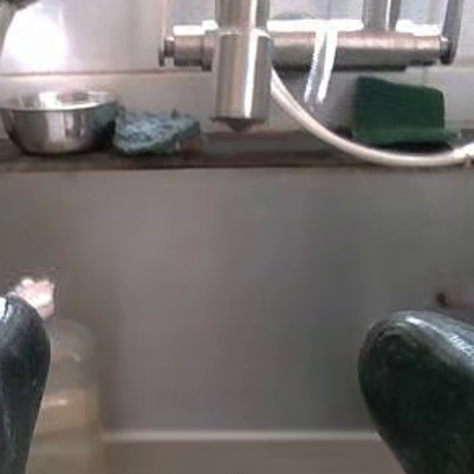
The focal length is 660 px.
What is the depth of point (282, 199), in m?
0.443
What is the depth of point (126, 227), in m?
0.452
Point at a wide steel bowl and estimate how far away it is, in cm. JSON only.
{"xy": [49, 122], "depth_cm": 43.2}
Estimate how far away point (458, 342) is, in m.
0.079
